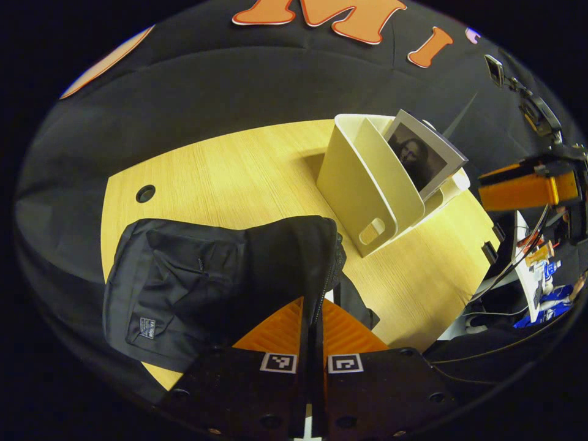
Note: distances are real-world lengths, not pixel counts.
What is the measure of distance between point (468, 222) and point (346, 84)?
2.205 ft

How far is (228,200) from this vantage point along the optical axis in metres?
0.410

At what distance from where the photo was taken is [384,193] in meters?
0.372

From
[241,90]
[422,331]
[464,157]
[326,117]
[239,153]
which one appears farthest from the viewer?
[326,117]

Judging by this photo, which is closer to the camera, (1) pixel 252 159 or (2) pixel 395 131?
(2) pixel 395 131

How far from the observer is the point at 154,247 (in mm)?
287

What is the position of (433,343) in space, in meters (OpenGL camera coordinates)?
(0.318, -0.326, -0.278)

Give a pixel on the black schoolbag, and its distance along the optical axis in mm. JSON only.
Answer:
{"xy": [210, 282], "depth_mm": 292}

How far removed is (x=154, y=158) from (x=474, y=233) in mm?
1073

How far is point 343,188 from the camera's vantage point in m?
0.365

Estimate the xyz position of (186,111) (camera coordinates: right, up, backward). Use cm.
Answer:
(-27.0, 30.3, -35.9)

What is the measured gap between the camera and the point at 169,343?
0.213 meters

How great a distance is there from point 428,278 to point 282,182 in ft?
1.443

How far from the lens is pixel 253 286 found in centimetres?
29.0

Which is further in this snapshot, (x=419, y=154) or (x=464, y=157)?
(x=419, y=154)

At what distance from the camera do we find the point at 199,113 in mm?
386

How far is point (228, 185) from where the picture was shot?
0.431 meters

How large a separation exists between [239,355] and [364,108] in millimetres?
800
